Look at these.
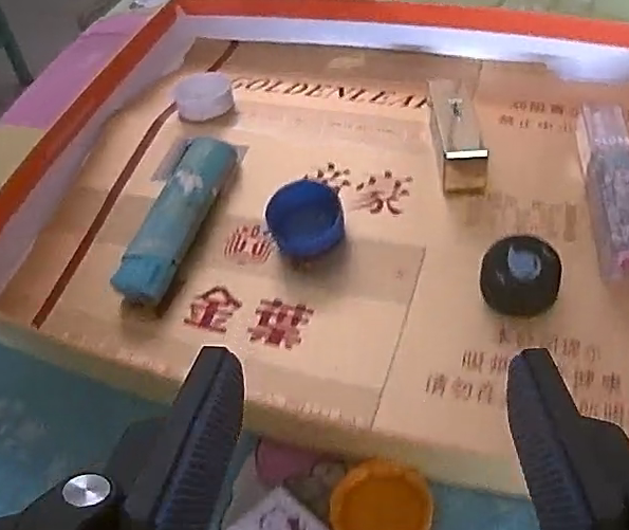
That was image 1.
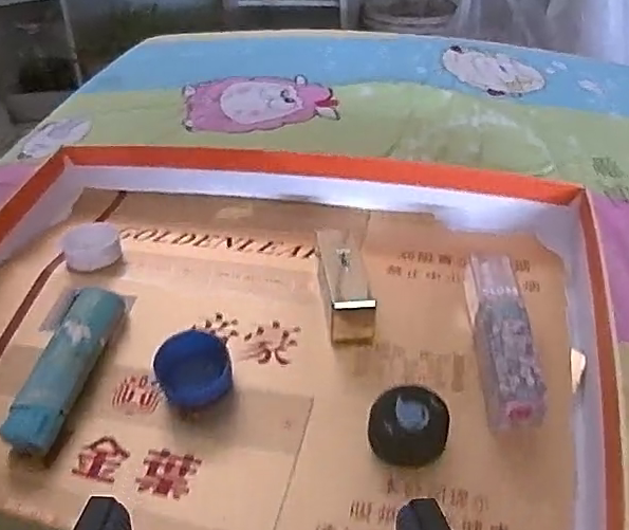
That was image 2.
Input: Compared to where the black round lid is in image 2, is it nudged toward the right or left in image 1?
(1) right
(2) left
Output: (1)
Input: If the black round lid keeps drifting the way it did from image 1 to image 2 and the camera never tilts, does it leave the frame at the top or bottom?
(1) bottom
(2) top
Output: (1)
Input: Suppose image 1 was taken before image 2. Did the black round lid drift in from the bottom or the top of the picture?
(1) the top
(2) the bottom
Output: (1)
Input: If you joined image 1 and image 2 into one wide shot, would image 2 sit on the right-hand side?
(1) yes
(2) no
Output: (1)
